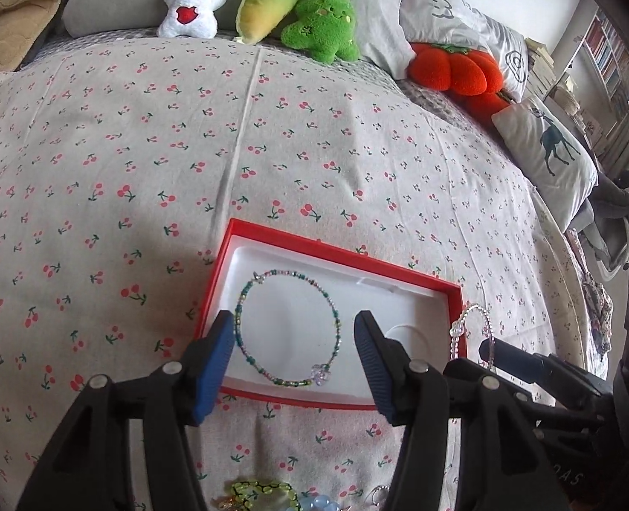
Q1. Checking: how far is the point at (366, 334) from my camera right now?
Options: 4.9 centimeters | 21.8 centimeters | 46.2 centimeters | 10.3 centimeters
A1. 10.3 centimeters

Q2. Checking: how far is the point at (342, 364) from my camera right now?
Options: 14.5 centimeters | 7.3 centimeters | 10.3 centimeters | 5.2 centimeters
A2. 14.5 centimeters

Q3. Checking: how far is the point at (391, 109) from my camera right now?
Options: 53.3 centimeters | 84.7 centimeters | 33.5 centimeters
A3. 33.5 centimeters

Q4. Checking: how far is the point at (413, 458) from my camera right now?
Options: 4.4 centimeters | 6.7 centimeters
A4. 4.4 centimeters

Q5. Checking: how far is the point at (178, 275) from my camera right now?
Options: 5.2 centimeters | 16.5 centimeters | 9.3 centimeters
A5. 16.5 centimeters

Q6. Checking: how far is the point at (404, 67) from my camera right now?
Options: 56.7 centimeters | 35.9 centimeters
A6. 56.7 centimeters

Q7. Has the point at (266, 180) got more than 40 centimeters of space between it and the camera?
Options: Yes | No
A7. No

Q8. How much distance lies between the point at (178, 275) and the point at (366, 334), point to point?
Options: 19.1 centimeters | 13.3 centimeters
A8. 13.3 centimeters

